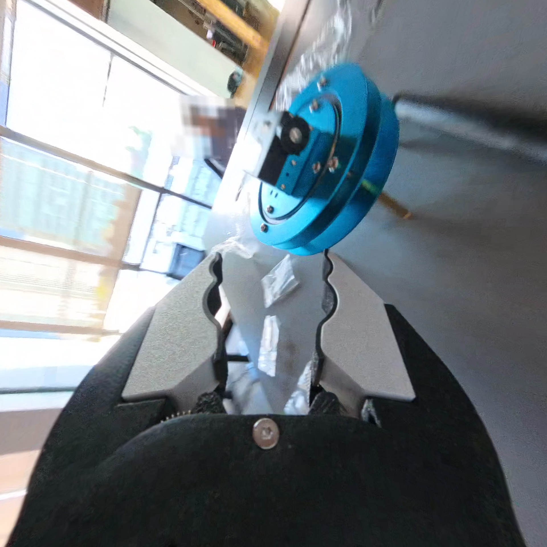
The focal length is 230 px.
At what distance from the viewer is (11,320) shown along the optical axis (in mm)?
3082

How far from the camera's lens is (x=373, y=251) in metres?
0.179

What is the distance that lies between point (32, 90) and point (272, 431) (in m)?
3.800

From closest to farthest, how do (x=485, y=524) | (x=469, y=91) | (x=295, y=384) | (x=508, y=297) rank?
(x=485, y=524) → (x=508, y=297) → (x=469, y=91) → (x=295, y=384)

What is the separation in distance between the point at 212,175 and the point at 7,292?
3044mm

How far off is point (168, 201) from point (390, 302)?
142.33 inches

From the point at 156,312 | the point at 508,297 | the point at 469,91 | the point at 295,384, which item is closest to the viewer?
the point at 156,312

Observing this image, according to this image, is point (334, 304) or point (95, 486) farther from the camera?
point (334, 304)

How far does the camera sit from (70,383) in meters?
3.829

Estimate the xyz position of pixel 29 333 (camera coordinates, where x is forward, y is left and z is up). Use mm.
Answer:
(3243, 3444, -843)

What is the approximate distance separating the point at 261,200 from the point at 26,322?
4.578 meters

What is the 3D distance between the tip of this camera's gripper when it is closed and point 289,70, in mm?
416

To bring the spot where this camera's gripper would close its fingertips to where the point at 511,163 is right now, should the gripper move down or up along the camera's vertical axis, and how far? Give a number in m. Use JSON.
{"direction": "up", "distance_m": 0.044}

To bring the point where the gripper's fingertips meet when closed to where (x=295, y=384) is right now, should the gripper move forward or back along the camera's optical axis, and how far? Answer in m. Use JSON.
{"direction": "forward", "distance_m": 0.064}

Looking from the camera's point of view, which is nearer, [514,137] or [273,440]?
[273,440]

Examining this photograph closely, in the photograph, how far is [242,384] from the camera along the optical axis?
8.200 ft

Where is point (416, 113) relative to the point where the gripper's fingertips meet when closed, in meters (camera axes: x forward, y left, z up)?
(0.009, -0.101, 0.098)

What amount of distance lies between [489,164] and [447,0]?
14.7 cm

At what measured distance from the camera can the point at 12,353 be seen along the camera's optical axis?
326.3cm

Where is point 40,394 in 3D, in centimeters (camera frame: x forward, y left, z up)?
(361.0, 366.8, -190.2)

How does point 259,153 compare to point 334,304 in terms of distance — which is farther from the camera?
point 259,153

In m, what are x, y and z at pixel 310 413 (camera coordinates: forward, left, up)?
(0.058, -0.009, -0.035)

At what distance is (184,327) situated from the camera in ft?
0.267

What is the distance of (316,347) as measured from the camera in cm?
7.4

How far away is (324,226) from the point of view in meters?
0.132

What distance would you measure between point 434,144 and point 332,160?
9.1cm

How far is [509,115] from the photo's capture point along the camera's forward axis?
0.401 feet
